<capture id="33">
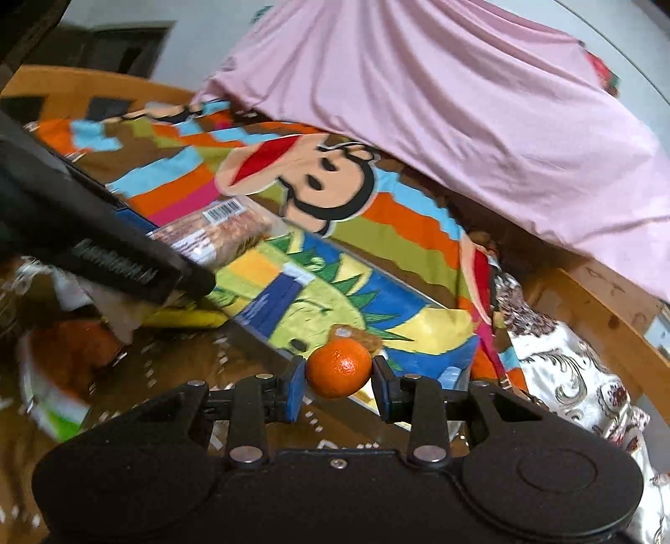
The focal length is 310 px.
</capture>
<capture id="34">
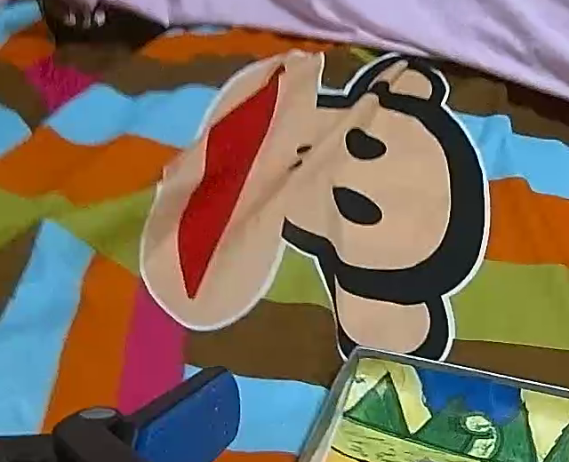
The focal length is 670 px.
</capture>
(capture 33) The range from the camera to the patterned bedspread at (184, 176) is 461 mm.
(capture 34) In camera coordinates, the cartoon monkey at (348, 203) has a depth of 554 mm.
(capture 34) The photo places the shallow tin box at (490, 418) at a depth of 428 mm.
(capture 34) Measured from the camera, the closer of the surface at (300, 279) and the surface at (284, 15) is the surface at (300, 279).
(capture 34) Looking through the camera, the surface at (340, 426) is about 427 mm away.
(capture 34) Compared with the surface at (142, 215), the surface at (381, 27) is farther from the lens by 217 mm.
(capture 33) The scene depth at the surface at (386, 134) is 725 mm.
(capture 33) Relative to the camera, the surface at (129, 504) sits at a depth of 34 mm.
